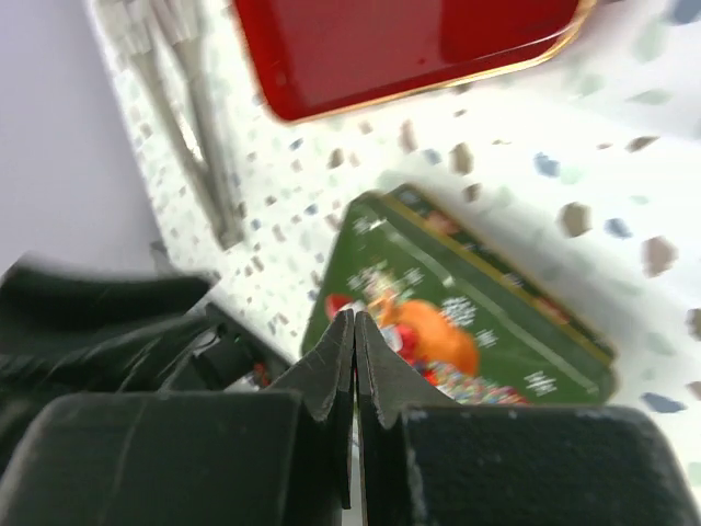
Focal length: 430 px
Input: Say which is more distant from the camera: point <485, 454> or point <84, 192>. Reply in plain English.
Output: Point <84, 192> is more distant.
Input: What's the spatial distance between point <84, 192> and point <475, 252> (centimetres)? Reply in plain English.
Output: ~63.7 centimeters
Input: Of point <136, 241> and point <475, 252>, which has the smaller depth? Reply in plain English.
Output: Going with point <475, 252>.
